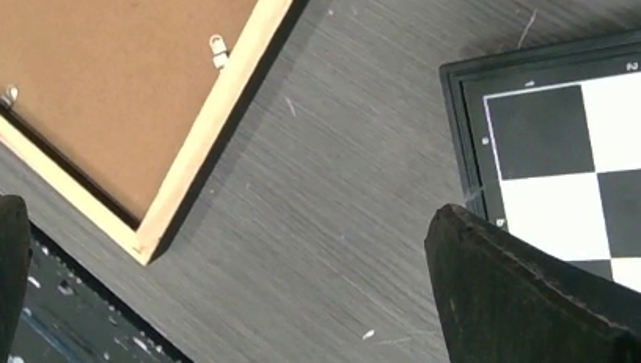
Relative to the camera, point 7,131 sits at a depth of 39.0cm.
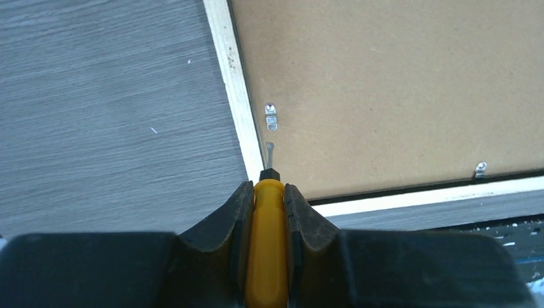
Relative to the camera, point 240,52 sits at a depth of 19.3cm.
